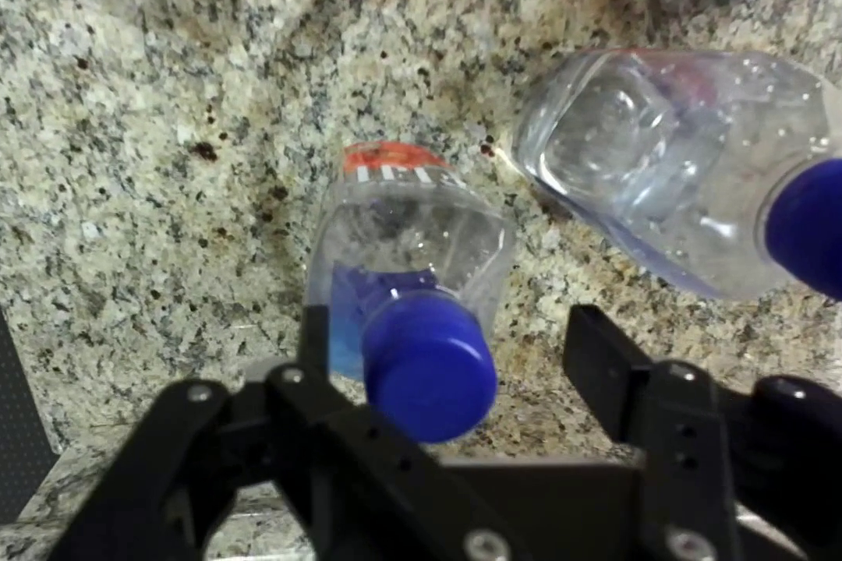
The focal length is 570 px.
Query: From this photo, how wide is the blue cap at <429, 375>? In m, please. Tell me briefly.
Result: Probably around 0.029 m.
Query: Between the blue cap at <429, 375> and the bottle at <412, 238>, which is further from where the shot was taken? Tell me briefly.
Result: The more distant is the bottle.
